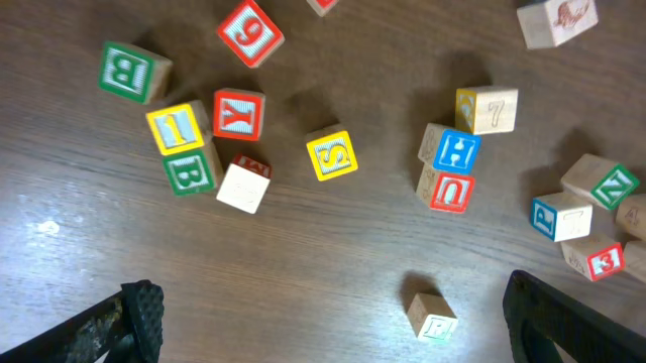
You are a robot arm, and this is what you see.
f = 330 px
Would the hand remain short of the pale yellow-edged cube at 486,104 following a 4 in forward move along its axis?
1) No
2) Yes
2)
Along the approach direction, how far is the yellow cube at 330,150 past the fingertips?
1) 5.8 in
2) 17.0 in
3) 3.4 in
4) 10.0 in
1)
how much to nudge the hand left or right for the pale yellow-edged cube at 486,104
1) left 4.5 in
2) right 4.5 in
2)
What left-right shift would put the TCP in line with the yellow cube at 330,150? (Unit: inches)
right 0.2 in
